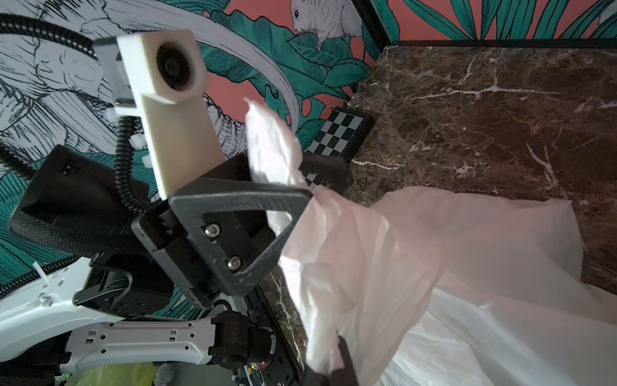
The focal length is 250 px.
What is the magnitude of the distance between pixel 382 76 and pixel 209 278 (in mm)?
680

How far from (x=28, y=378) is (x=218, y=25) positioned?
0.60 m

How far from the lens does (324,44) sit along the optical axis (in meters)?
0.70

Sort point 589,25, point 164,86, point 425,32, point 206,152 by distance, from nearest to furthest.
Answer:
point 164,86, point 206,152, point 589,25, point 425,32

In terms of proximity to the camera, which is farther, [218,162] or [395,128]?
[395,128]

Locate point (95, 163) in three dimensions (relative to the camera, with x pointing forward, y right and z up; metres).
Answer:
(0.192, -0.151, 0.019)

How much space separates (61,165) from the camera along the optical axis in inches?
6.99

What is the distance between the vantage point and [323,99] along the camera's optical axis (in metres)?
0.75

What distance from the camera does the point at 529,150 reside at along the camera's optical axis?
380 mm

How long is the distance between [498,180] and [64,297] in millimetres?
560

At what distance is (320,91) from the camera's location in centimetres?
73.9

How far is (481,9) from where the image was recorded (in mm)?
501

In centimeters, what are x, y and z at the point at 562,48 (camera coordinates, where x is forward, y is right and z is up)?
(41.7, 43.5, 23.1)

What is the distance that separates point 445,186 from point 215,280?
42.2 cm

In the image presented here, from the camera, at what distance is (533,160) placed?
14.60 inches

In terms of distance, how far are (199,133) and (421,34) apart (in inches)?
27.30

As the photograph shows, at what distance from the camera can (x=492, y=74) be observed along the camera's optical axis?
47.6 centimetres

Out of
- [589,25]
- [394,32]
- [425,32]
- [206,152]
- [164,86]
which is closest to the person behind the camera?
[164,86]

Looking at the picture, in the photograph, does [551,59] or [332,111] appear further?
[332,111]

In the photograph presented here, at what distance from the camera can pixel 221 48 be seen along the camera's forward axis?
0.58 m

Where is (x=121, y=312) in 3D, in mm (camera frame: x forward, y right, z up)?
(243, -172, -104)

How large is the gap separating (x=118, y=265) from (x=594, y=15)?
2.307ft

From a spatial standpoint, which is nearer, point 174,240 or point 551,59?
point 174,240
